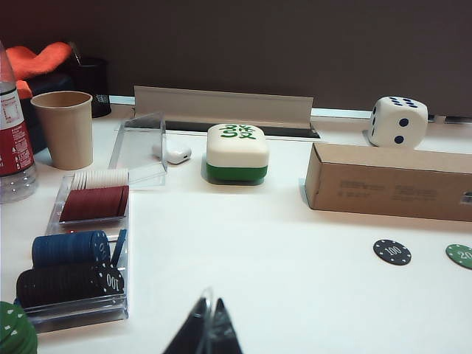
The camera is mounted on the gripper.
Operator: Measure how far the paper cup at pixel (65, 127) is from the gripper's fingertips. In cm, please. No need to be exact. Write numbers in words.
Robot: Forty-two centimetres.
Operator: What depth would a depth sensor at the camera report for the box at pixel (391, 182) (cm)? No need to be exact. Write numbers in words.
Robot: Forty-one centimetres.
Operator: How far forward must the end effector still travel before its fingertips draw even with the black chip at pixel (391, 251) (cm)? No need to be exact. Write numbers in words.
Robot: Twenty-two centimetres.
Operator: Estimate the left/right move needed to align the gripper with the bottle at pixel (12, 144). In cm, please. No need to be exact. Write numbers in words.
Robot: Left by twenty-five centimetres.
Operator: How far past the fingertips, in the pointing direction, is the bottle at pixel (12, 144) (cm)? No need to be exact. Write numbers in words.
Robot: Twenty-seven centimetres.
